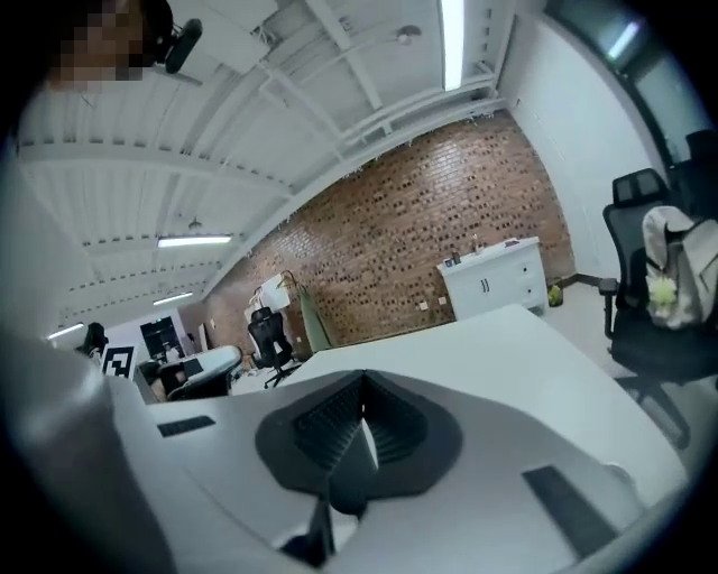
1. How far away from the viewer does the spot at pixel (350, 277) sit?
7.9 ft.
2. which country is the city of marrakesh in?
morocco
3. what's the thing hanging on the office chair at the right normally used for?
it's a backpack, used for carrying your stuff around.
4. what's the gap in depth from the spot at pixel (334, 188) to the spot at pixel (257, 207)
1.2 ft.
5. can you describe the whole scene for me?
it's a fisheye view of an office-like room with a brick wall and a white beamed ceiling with long strip lights. there's a white table in front, black office chairs around, and a white cabinet against the brick wall. the gripper fills the bottom of the view, and part of a person with a blurred face shows at the top left.
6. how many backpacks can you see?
just one
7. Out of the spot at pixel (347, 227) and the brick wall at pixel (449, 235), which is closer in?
The brick wall at pixel (449, 235).
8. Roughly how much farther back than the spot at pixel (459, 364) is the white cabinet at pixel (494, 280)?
3.3 ft.
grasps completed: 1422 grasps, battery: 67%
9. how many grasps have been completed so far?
1422 grasps
